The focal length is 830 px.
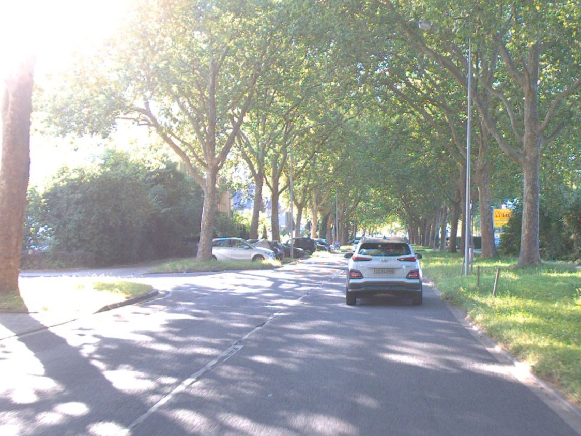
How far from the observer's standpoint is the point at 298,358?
10442mm

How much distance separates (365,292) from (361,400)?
11486 millimetres

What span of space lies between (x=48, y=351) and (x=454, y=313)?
324 inches

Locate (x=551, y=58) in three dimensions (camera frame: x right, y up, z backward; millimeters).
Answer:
(13375, 7793, -41887)

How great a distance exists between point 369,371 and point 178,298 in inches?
479

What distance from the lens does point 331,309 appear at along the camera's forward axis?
17849 mm

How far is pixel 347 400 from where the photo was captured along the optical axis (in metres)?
7.87

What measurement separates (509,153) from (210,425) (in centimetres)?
2923

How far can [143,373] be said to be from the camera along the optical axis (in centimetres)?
967

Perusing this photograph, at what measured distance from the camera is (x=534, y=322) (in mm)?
12715

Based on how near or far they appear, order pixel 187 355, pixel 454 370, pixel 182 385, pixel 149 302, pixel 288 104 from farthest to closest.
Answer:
pixel 288 104
pixel 149 302
pixel 187 355
pixel 454 370
pixel 182 385

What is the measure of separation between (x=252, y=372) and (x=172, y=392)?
1303mm

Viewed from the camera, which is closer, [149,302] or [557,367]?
[557,367]

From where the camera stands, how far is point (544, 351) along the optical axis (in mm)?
9827

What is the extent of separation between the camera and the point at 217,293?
2311 cm

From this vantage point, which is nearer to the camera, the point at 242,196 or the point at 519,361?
the point at 519,361

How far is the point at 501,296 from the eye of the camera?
59.0ft

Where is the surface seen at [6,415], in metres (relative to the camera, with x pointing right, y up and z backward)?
(-2.47, -1.65, -7.57)

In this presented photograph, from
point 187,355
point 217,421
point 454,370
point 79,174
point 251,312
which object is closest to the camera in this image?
point 217,421

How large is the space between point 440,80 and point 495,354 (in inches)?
1750

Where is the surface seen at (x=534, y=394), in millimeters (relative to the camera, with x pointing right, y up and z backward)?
(2420, -1671, -8065)

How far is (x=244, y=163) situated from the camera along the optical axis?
218 ft

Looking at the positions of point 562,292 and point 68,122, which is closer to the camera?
point 562,292
